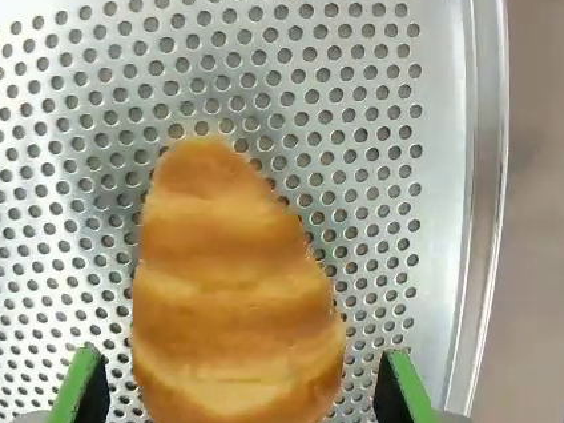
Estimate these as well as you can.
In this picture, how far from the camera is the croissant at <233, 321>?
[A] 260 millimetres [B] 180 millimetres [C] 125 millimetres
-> [C]
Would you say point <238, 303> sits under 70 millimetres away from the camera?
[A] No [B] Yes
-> [A]
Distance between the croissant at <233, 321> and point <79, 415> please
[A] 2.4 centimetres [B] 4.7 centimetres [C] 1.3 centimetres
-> [B]
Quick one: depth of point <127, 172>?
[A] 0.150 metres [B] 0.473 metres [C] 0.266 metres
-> [A]
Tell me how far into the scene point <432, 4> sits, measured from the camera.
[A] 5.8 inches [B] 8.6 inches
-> [A]
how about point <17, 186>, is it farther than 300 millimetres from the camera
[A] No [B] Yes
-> [A]
